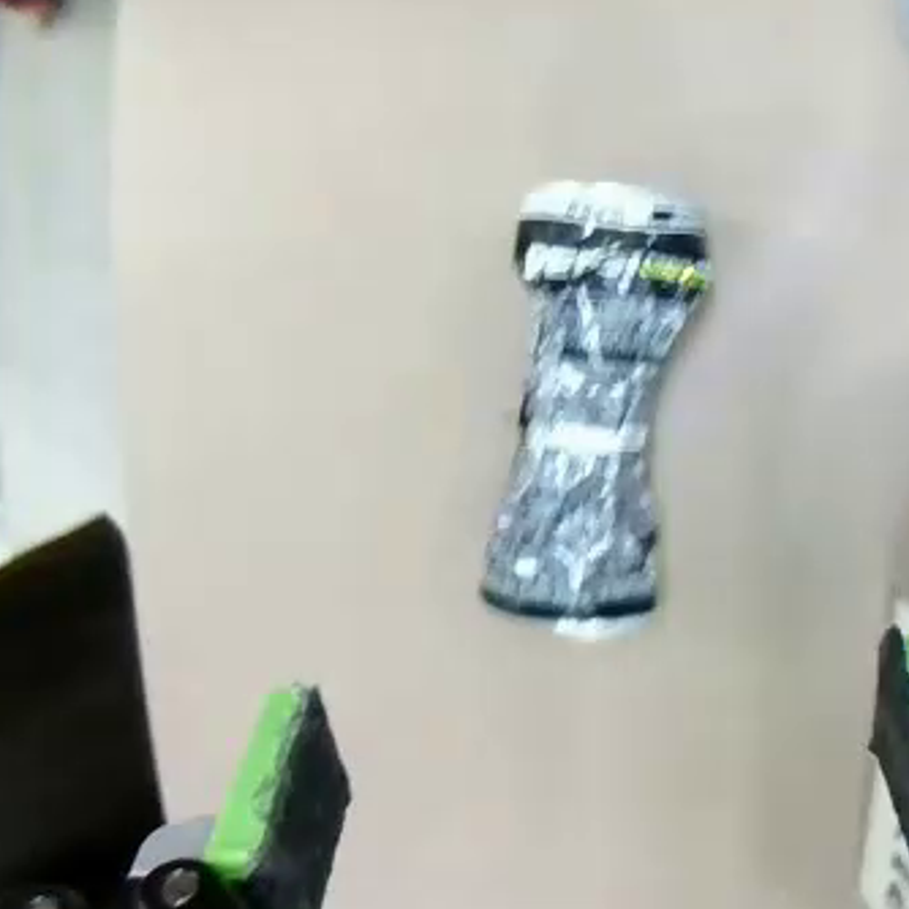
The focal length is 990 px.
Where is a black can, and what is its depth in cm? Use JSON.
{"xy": [600, 409], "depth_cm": 28.0}
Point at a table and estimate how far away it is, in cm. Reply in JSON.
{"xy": [366, 167], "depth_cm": 33.7}
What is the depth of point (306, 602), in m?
0.359
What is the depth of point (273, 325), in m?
0.352
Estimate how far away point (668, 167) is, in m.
0.308
